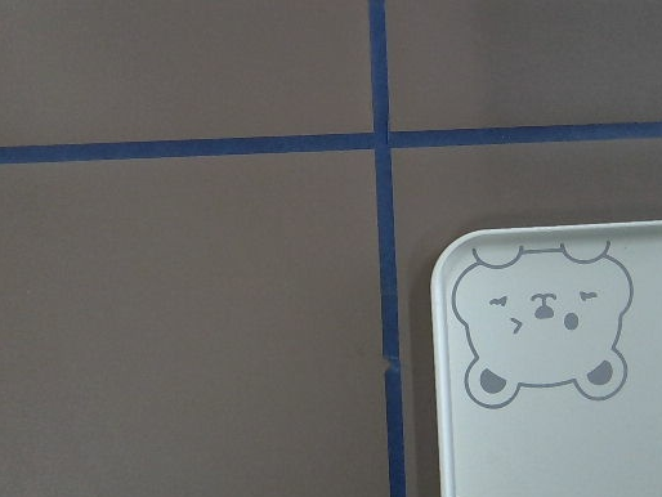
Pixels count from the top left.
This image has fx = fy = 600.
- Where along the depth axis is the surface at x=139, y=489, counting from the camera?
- about 0.363 m
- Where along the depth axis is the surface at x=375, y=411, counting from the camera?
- about 0.369 m
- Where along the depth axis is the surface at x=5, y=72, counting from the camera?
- about 0.346 m
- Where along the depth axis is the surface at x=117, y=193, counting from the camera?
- about 0.353 m
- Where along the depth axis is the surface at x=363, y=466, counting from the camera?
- about 0.370 m
